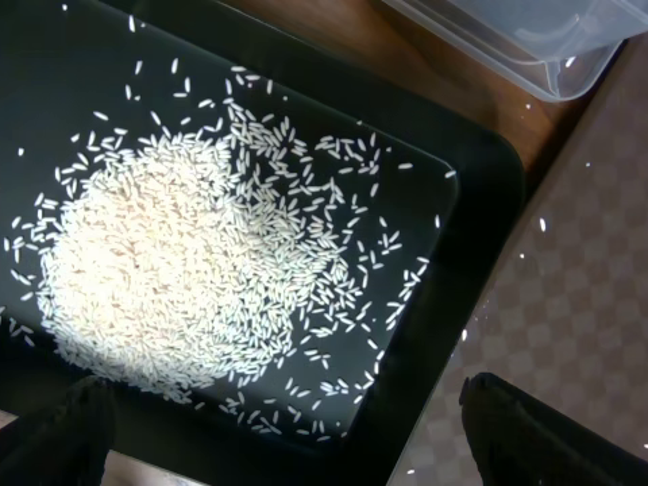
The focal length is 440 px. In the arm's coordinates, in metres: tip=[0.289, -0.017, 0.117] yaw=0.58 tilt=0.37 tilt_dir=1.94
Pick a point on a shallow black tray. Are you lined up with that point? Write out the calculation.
Shallow black tray: pixel (10, 377)
Spot straight below the gripper: (263, 288)
Gap right in the image ≈ -0.116 m
Gap up in the image ≈ -0.039 m
Image right, in the arm's axes = (cos(yaw), sin(yaw)) = (cos(0.58), sin(0.58)) = (0.836, 0.548)
Image up, in the arm's axes = (-sin(yaw), cos(yaw)) = (-0.548, 0.836)
Move = gap right × image right + gap up × image up = -0.116 × (0.836, 0.548) + (-0.039) × (-0.548, 0.836) = (-0.076, -0.096) m
Target = tip + move = (0.289, -0.017) + (-0.076, -0.096) = (0.213, -0.113) m
Distance to move = √((-0.076)² + (-0.096)²) = 0.122 m
Lined up (within 0.02 m)? 0.122 ≥ 0.02, so no
